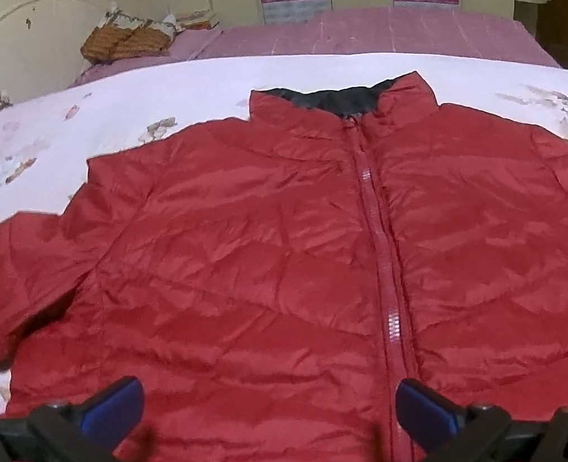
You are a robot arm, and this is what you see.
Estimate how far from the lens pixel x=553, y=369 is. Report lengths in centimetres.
17.0
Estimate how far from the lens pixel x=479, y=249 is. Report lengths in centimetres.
24.1
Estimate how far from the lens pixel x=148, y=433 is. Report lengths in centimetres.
17.4
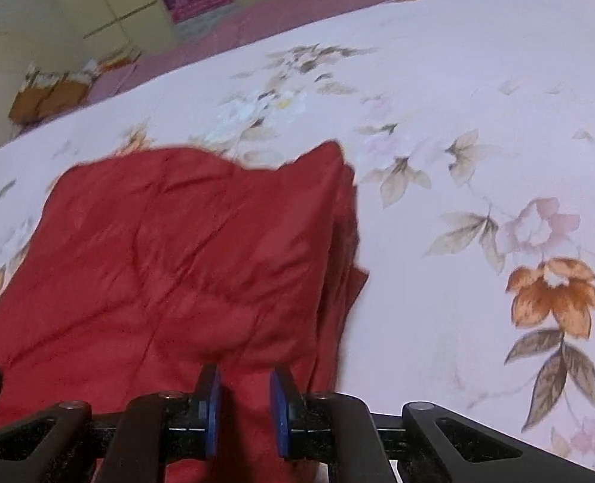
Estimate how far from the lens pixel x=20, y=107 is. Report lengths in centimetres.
165.9
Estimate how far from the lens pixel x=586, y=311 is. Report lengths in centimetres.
18.6
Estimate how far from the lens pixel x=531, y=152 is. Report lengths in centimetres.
28.3
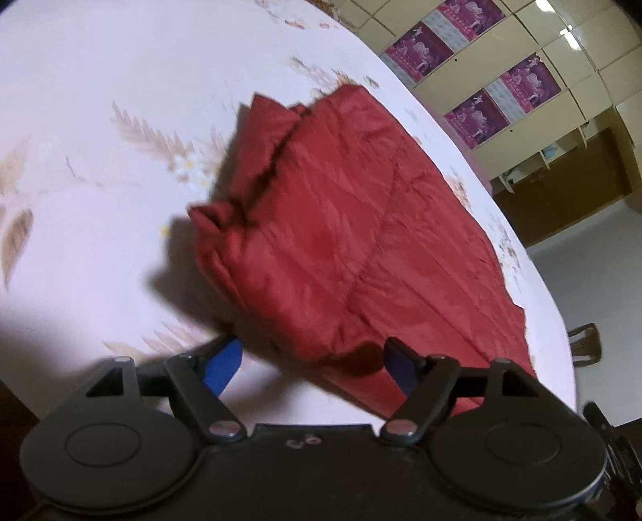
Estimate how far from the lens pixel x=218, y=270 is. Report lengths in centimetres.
11.5
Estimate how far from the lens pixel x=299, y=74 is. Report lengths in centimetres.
33.2
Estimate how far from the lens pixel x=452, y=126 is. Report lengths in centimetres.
216.3
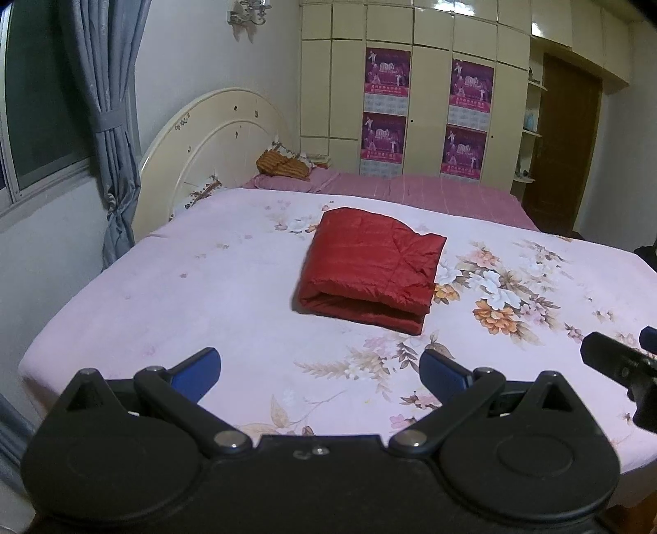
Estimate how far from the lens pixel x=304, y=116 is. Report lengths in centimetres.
256.9
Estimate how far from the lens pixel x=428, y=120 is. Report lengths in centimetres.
234.0
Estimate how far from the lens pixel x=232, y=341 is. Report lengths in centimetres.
46.6
